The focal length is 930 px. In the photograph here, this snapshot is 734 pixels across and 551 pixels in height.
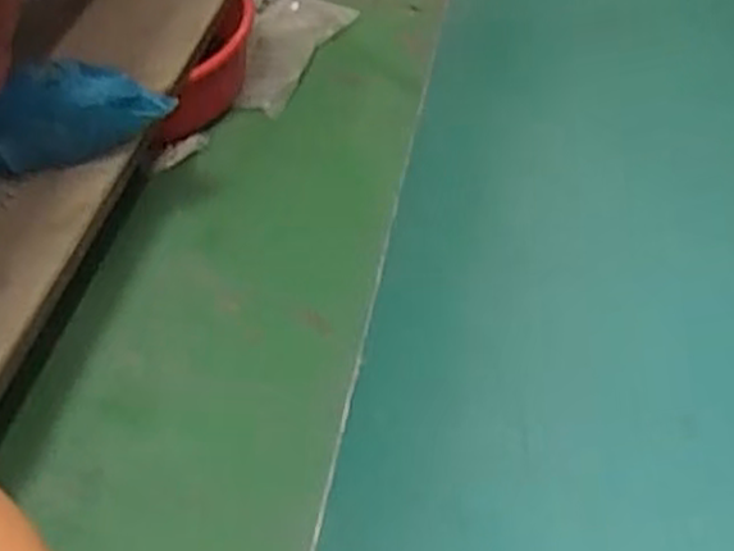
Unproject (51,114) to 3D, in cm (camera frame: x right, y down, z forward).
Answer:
(-41.9, -22.0, 125.4)

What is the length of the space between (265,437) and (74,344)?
0.34 meters

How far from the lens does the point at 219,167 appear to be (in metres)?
1.66

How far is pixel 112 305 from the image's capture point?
1.47 meters

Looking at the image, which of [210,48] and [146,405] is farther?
[210,48]

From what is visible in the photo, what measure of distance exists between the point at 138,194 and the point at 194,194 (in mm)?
93

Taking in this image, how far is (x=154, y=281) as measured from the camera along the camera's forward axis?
4.886ft

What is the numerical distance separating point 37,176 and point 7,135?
2.75 inches

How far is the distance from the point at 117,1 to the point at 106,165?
490 mm

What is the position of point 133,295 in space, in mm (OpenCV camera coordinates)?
(-359, 24, 1474)

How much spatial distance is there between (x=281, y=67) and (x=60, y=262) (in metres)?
0.75

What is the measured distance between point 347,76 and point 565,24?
118.9 cm

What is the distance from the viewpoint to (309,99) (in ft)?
5.77

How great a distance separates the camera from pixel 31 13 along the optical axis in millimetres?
1658

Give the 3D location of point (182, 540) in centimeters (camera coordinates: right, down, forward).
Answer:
(-23.2, 32.8, 123.5)

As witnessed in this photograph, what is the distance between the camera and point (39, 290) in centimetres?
123.0

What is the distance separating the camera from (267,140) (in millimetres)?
1689

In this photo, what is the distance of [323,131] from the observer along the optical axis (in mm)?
1667

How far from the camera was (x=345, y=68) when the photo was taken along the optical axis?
1.82 m
